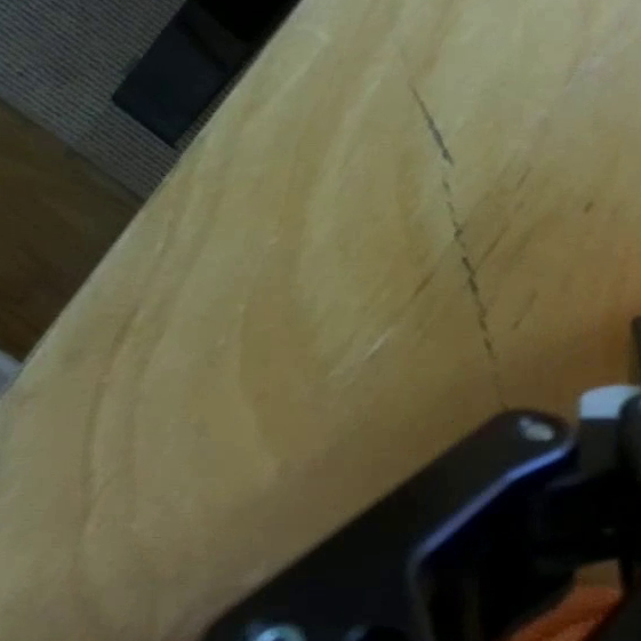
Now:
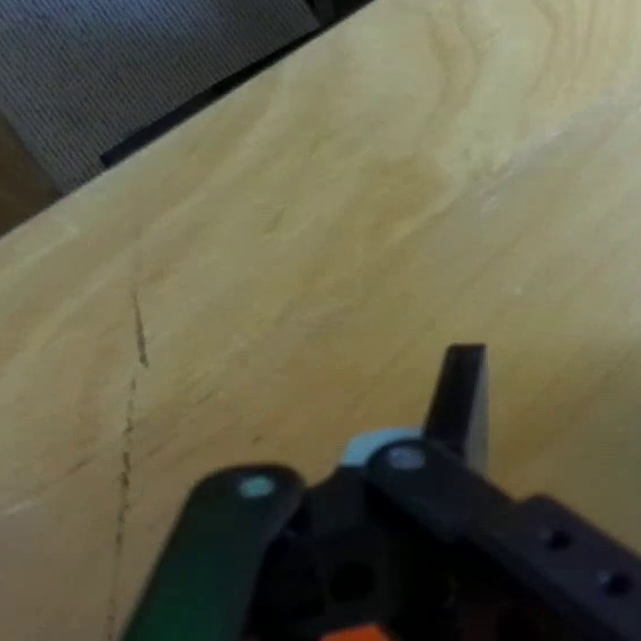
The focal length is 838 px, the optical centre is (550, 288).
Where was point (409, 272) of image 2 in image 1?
out of view
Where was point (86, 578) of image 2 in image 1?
[469, 392]
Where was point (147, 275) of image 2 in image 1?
[419, 64]
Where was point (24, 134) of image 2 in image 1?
[17, 102]
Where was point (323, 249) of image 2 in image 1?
out of view
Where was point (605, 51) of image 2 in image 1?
out of view
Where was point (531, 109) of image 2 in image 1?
out of view
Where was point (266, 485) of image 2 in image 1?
on the gripper
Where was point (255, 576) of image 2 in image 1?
on the gripper
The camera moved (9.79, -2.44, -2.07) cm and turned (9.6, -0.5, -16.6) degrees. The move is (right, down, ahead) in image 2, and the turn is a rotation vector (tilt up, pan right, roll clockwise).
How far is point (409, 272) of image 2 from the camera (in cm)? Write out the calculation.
In image 1: out of view, so can't triangulate
Depth by eye ≈ 25.6 cm
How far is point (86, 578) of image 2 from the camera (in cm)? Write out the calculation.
In image 1: (469, 392)
Lens distortion: small
Without the rotation = (469, 392) rotated by (-9.6, 0.5, 16.6) degrees = (426, 509)
Disparity in x = 426 - 86 = 340 px
Pixels from centre = 426 - 550 = -124 px
Depth = (focal length * move right - pixels from centre * move ahead) / disparity = (838 * 9.79 - (-124) * (-2.07)) / 340 = (8204.02 - 256.68) / 340 = 7947.34 / 340 = 23.4 cm
